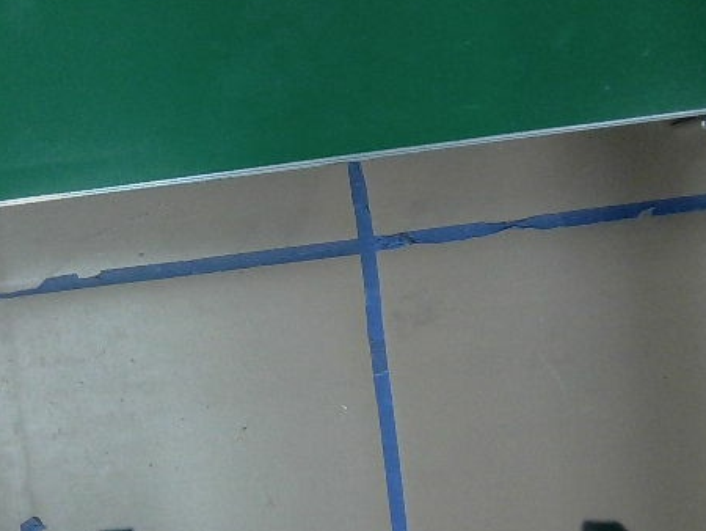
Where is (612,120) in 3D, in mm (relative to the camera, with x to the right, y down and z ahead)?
(141, -79, 406)

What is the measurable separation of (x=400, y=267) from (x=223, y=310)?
121 millimetres

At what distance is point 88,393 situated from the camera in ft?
1.567

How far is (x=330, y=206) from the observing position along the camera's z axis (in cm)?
47.9

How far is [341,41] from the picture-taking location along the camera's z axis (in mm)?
403

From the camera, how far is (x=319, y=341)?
1.579 ft

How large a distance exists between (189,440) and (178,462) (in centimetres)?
1.7

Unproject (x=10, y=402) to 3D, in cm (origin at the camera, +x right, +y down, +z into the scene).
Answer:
(-23.2, 9.3, 47.6)

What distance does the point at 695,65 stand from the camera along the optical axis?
0.408m

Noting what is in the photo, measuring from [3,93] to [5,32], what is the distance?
0.034 metres

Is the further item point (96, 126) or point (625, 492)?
point (625, 492)

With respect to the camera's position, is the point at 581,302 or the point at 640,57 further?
the point at 581,302

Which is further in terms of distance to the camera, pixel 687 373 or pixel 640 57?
pixel 687 373

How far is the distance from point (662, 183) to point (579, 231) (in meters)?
0.061

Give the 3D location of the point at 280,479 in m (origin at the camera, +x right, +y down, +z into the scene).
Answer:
(-0.049, 0.144, 0.484)

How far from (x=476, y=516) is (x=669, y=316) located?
0.182 m

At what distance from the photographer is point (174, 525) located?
0.483 m

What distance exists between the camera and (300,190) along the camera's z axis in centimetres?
47.8

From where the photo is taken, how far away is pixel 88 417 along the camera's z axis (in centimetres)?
47.8

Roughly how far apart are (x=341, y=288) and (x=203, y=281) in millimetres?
92

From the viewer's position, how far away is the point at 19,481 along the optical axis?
1.569ft
